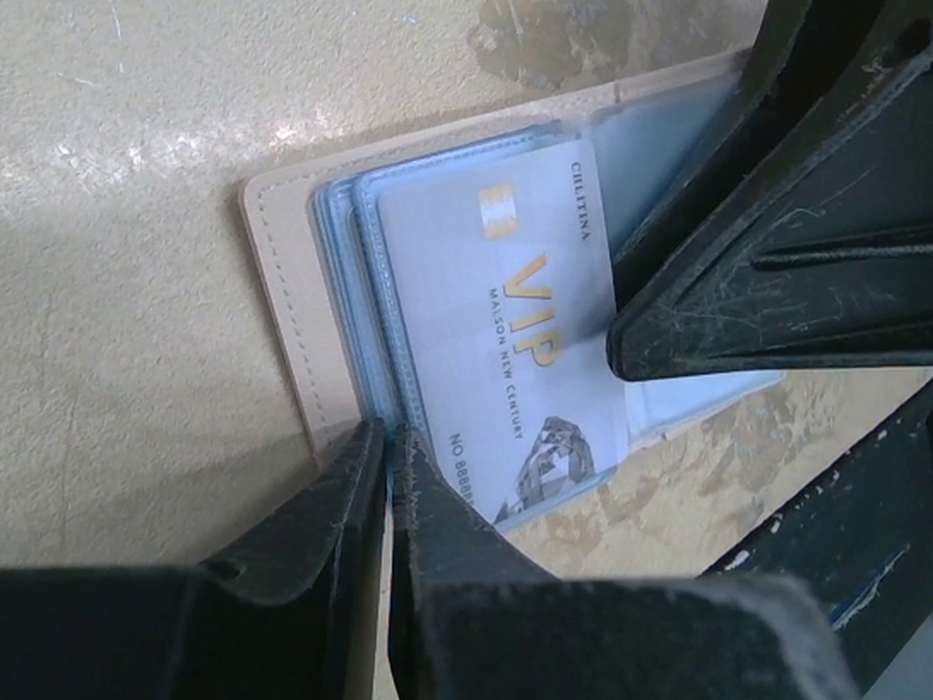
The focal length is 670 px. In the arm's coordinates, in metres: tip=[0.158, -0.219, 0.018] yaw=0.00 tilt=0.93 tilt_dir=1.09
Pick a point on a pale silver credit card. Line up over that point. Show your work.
Pale silver credit card: pixel (500, 259)
Going straight down, the gripper lands at: (373, 433)
Error right in the picture ≈ 0.023 m
Error up in the picture ≈ 0.040 m
Picture right, in the arm's axes = (cos(yaw), sin(yaw)) = (cos(0.00), sin(0.00)) = (1.000, 0.000)
Picture up, in the arm's axes = (-sin(yaw), cos(yaw)) = (0.000, 1.000)
Move = error right × picture right + error up × picture up = 0.023 × (1.000, 0.000) + 0.040 × (0.000, 1.000) = (0.023, 0.040) m
Target = tip + move = (0.158, -0.219) + (0.023, 0.040) = (0.181, -0.179) m
Length of the move = √(0.023² + 0.040²) = 0.046 m
Lined up before the move (within 0.02 m)? 0.046 ≥ 0.02, so no
